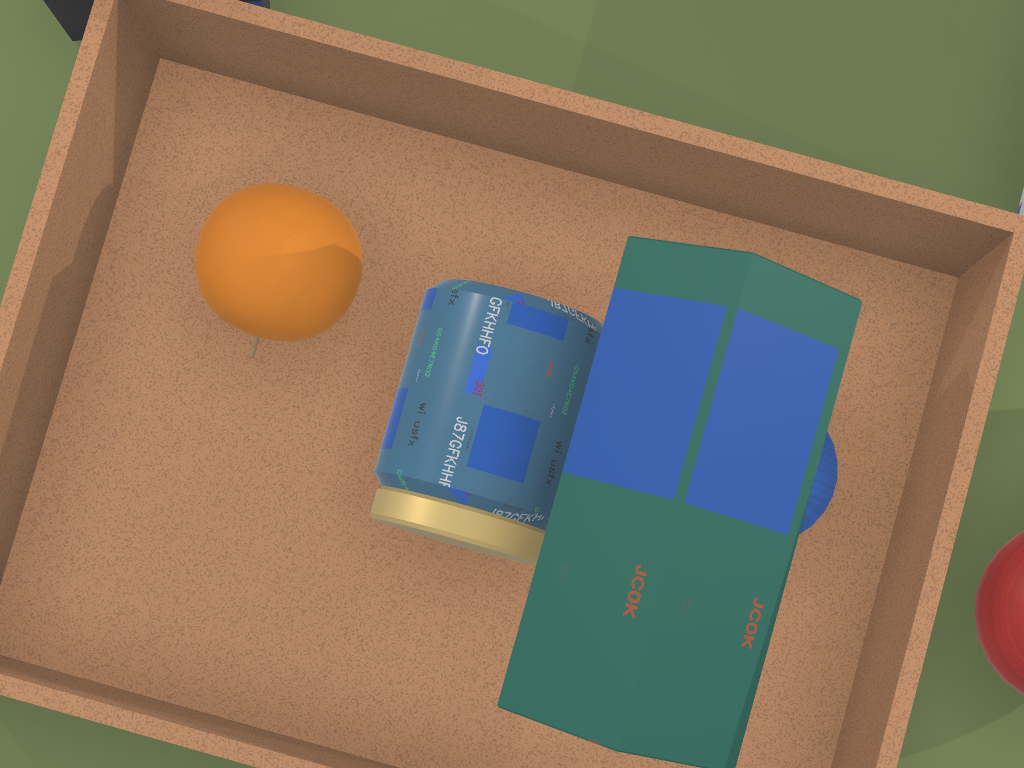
1. distance from the spot at [900, 366] to the box near [680, 502]? Measure in meters.
0.198 m
2. distance from camera to the jar near [484, 418]? Measure in meters.
0.969 m
3. Which one is less deep in the scene, the box near [680, 502] or the spot at [302, 671]?
the box near [680, 502]
4. In this picture, how far from the camera is the spot at [555, 398]? Measure in meters.
0.978 m
5. I want to know how far the spot at [900, 366] is from the camera. Measure in meters.
1.059 m
